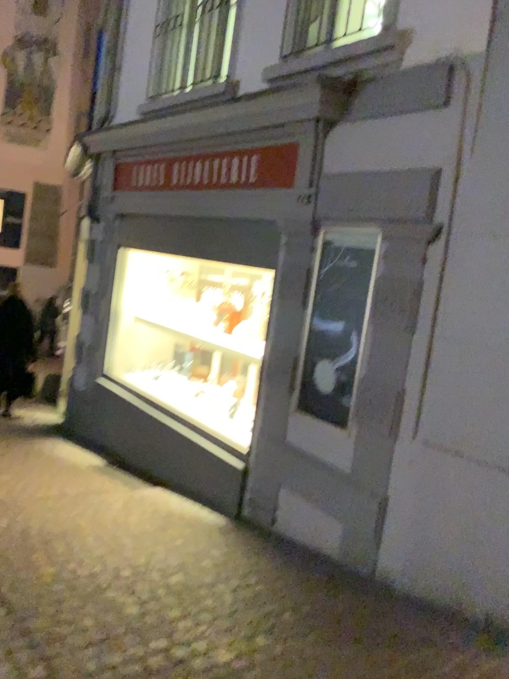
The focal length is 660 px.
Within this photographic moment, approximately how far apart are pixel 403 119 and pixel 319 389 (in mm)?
1547

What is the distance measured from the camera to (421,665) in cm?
259

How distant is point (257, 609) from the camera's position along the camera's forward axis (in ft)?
9.81

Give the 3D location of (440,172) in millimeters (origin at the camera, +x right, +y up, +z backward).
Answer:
(895, 803, -3157)

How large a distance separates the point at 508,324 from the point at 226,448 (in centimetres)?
253

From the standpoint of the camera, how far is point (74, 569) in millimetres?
3356

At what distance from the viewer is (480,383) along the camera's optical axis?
297cm

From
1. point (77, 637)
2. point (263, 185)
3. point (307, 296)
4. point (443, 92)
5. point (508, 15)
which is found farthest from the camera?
point (263, 185)

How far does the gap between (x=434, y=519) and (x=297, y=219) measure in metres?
1.94

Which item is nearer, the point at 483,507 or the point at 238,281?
the point at 483,507

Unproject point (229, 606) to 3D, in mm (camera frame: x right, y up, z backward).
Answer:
(-113, -1204, -3019)

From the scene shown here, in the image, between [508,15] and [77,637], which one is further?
[508,15]

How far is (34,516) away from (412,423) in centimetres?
242

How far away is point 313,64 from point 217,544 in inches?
112

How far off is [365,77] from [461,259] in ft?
4.05

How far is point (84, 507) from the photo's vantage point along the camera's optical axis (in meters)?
4.38

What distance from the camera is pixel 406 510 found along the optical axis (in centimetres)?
320

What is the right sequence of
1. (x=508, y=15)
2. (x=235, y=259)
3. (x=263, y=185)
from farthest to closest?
(x=235, y=259) → (x=263, y=185) → (x=508, y=15)

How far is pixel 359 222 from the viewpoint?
141 inches

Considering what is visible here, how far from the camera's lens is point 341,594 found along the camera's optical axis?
3.20 meters

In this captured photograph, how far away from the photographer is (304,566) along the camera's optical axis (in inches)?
137

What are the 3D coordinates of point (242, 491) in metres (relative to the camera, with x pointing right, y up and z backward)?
(-0.08, -0.98, -4.27)

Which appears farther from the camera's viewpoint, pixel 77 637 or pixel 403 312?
pixel 403 312
